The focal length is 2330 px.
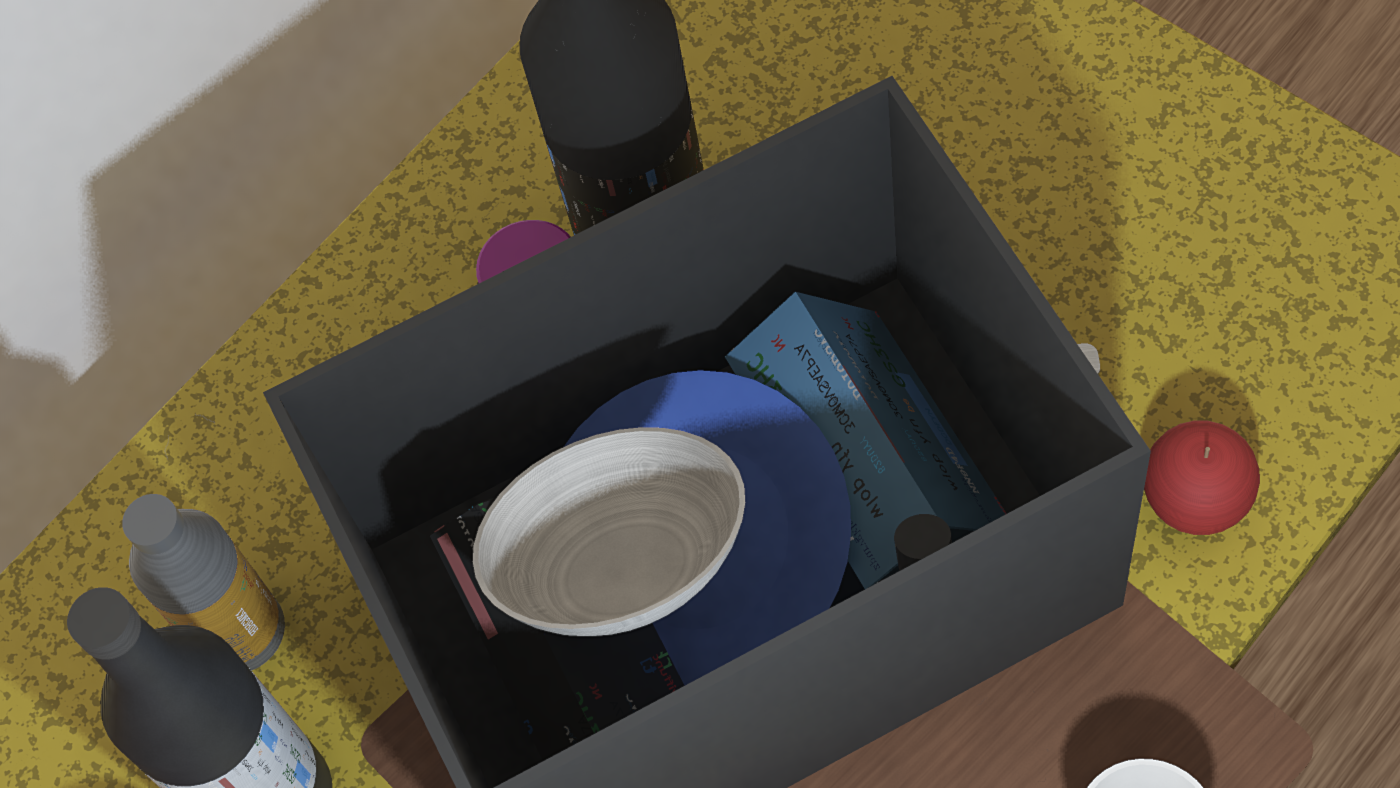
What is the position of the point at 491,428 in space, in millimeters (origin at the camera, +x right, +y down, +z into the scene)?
(-122, 20, 1369)

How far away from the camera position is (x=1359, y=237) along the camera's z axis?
1.449m

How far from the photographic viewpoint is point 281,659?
1400 mm

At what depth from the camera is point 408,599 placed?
140.4cm

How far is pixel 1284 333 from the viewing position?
142.6 centimetres

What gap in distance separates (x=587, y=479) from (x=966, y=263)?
9.51 inches

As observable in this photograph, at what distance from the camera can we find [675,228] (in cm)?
128.3

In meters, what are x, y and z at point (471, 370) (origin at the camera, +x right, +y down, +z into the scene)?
(-0.127, -0.013, 1.302)

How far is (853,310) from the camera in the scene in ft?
4.568

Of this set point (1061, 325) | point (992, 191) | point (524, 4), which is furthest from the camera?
point (524, 4)

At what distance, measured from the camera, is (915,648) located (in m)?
1.239

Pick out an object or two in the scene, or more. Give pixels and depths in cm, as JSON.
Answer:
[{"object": "bowl", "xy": [610, 531], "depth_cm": 125.7}]

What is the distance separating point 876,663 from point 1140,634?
0.204 meters

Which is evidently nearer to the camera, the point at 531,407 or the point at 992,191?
the point at 531,407

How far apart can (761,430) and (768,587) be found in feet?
0.297

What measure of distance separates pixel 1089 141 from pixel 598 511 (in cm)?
44.6

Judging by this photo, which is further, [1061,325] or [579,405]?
[579,405]

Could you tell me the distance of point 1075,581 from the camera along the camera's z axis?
127.9cm
